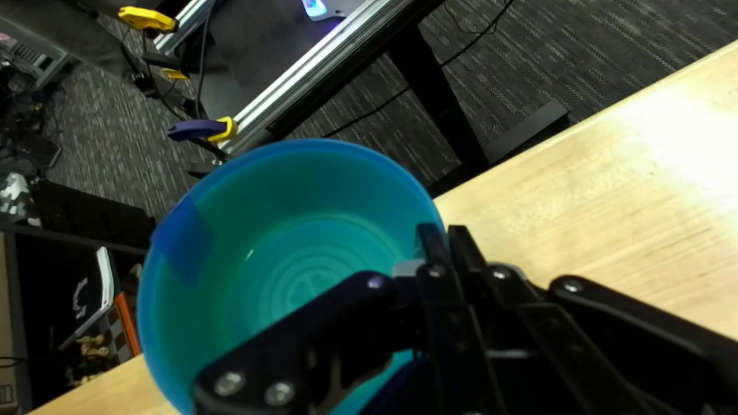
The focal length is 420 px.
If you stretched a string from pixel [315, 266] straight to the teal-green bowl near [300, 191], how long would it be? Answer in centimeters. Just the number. 3.7
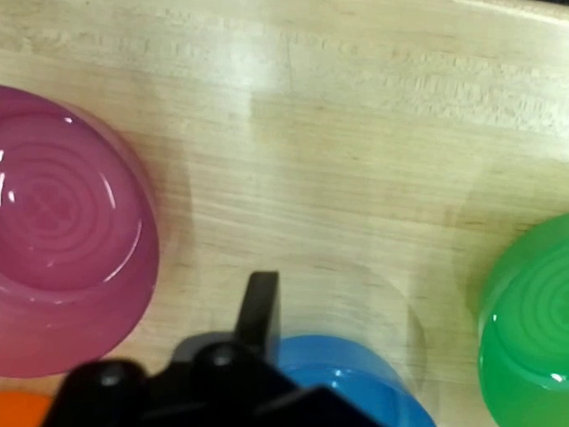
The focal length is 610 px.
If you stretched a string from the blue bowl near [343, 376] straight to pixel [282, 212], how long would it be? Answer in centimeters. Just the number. 8.5
